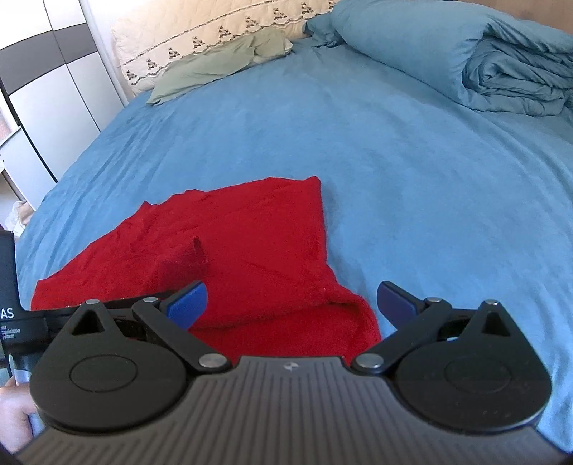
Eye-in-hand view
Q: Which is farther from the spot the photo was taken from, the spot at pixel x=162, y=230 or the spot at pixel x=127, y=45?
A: the spot at pixel x=127, y=45
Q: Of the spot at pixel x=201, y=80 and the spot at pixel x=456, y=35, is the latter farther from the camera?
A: no
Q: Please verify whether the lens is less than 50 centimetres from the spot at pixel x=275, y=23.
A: no
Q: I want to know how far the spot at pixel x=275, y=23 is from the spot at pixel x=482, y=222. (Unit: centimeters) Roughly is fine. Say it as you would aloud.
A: one hundred thirty-seven centimetres
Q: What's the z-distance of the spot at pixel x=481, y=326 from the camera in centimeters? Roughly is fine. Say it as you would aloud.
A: six centimetres
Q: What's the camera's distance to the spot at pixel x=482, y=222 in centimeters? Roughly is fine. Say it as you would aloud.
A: twenty-four centimetres
